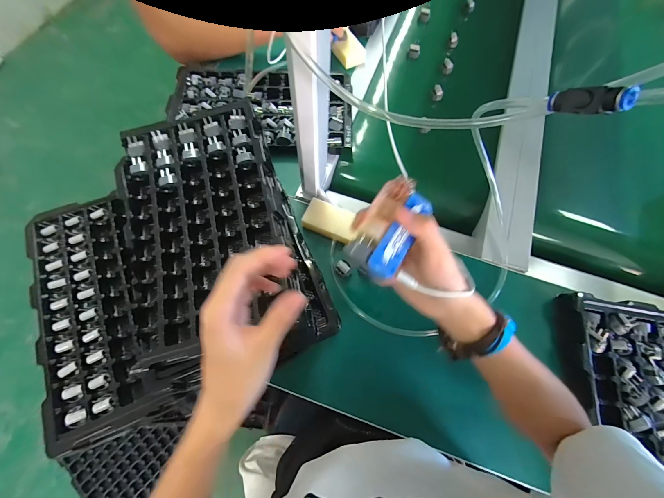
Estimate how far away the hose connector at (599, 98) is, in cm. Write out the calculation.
Endpoints: (547, 100), (637, 100)
Real size ≈ 6.2 cm
Size in pixels = 637 − 547 = 90 px
Focal length ≈ 280 px
Depth = focal length × real size / size in pixels = 280 × 6.2 / 90 = 19.3 cm
